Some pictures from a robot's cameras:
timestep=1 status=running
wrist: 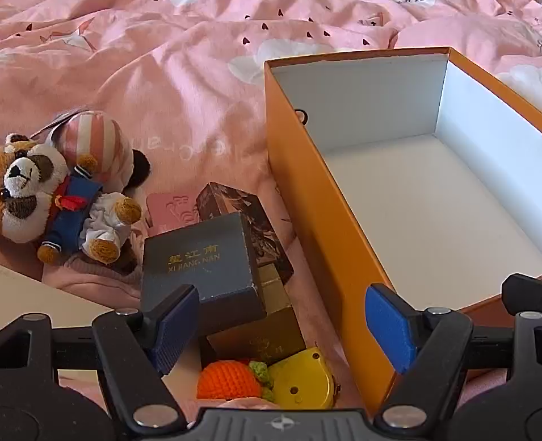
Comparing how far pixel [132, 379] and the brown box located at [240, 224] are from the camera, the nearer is pixel [132, 379].
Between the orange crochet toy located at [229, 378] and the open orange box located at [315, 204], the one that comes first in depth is the orange crochet toy.
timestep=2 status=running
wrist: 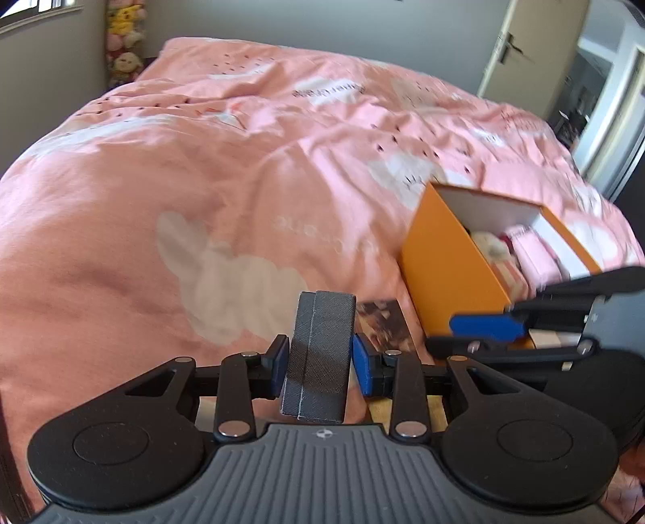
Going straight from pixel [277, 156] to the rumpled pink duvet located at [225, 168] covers 8.1cm.
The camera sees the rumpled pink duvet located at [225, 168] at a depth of 32.7cm.
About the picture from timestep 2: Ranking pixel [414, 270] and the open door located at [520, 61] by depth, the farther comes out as the open door located at [520, 61].
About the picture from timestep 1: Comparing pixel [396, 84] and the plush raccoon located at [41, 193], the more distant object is pixel [396, 84].
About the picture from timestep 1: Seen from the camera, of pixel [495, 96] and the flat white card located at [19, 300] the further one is pixel [495, 96].
